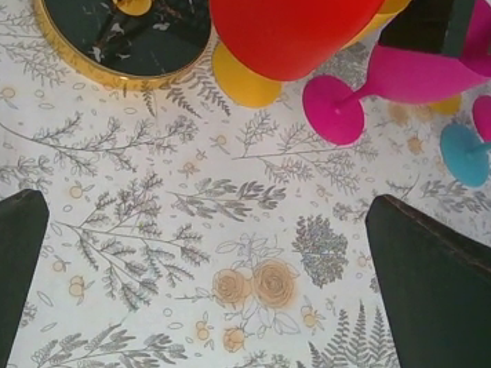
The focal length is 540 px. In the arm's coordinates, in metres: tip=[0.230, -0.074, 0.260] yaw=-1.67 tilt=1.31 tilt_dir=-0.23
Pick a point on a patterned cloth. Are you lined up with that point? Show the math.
Patterned cloth: pixel (204, 308)
Spot straight below the gripper: (41, 298)
Gap right in the image ≈ 0.121 m
Gap up in the image ≈ -0.001 m
Image right, in the arm's axes = (cos(yaw), sin(yaw)) = (cos(-1.67), sin(-1.67)) = (-0.099, -0.995)
Image up, in the arm's axes = (-sin(yaw), cos(yaw)) = (0.995, -0.099)
Move = gap right × image right + gap up × image up = 0.121 × (-0.099, -0.995) + (-0.001) × (0.995, -0.099) = (-0.013, -0.120) m
New position = tip + move = (0.230, -0.074) + (-0.013, -0.120) = (0.217, -0.194) m
Length of the move = √((-0.013)² + (-0.120)²) = 0.121 m
Lined up (within 0.02 m)? 0.121 ≥ 0.02, so no
